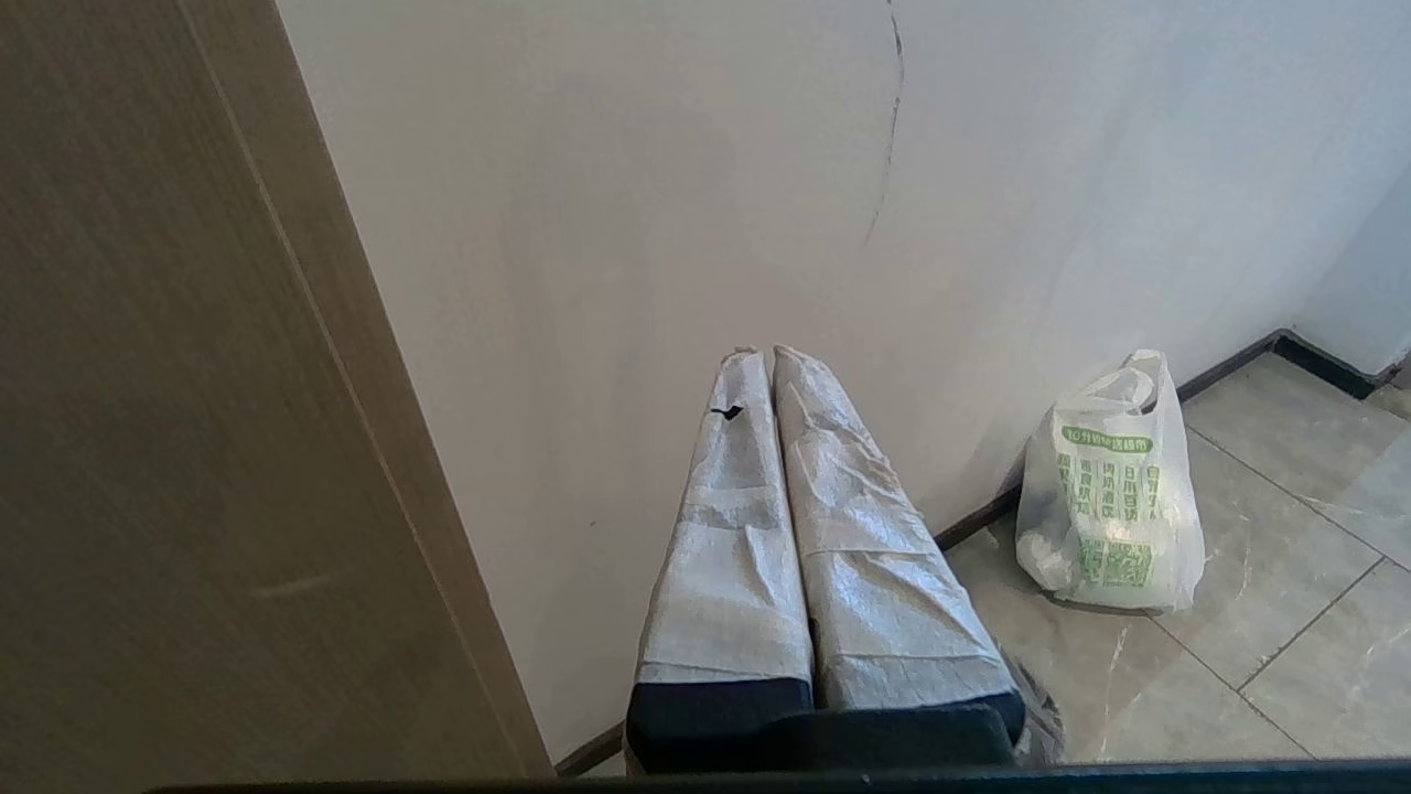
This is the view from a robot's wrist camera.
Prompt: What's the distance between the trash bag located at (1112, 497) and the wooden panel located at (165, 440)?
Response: Straight line: 1056 mm.

